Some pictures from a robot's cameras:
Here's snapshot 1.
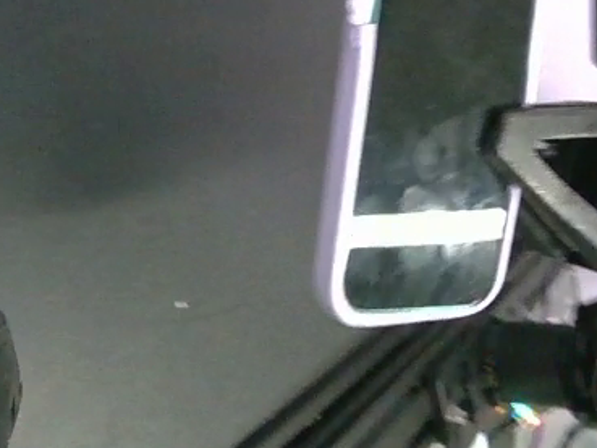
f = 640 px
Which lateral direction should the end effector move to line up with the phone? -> right
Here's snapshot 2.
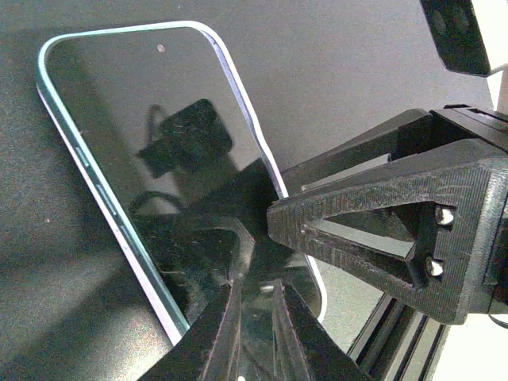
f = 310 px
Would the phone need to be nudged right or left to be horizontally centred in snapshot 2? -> right
